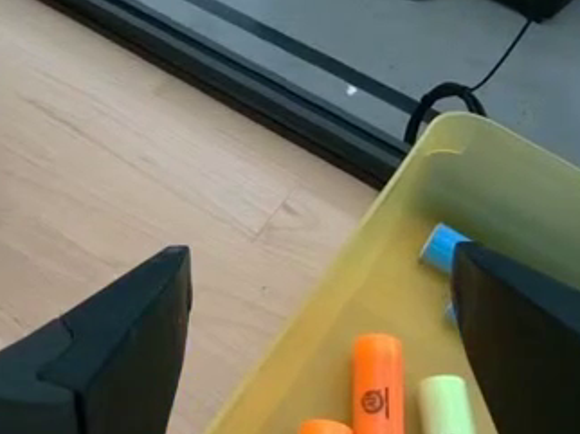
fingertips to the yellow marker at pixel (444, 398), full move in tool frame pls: Right 5.3 cm, then down 9.1 cm, then forward 6.5 cm
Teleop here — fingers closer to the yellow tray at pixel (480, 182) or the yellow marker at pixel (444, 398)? The yellow marker
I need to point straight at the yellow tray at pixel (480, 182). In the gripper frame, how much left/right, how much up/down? Right 8.3 cm, then down 3.8 cm
